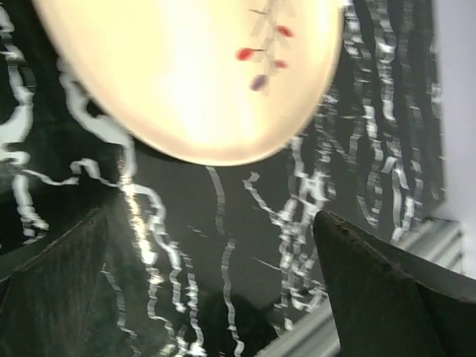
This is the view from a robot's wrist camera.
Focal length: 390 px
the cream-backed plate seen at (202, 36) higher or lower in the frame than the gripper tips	higher
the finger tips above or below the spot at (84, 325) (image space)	above
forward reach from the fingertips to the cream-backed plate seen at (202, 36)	112 millimeters
